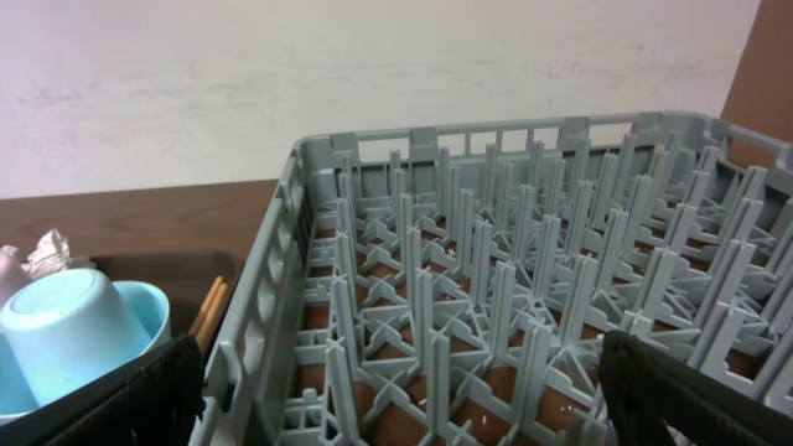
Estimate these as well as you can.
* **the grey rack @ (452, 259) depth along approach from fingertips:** 27 cm
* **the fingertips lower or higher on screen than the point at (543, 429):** Higher
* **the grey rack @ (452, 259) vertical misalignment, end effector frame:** Down by 13 cm
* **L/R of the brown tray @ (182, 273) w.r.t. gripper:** Left
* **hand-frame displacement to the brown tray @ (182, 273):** Left by 22 cm, down by 15 cm, forward by 28 cm
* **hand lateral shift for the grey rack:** Right by 6 cm
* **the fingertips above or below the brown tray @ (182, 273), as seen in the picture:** Below
